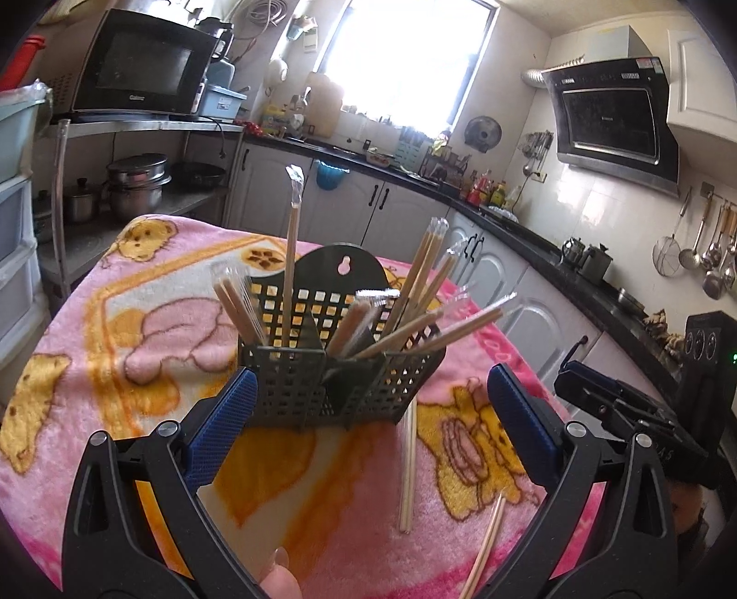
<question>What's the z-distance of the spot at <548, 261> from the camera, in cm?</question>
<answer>73.3 cm from the camera.</answer>
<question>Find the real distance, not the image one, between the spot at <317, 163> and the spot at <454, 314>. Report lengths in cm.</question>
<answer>Best guess: 117.2 cm.</answer>
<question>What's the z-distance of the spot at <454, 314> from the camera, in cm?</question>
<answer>The depth is 58.7 cm.</answer>
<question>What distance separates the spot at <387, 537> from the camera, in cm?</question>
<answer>Its depth is about 17.1 cm.</answer>
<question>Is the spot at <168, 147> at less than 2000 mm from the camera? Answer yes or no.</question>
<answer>yes</answer>
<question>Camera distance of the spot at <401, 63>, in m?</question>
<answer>It's about 1.624 m away.</answer>
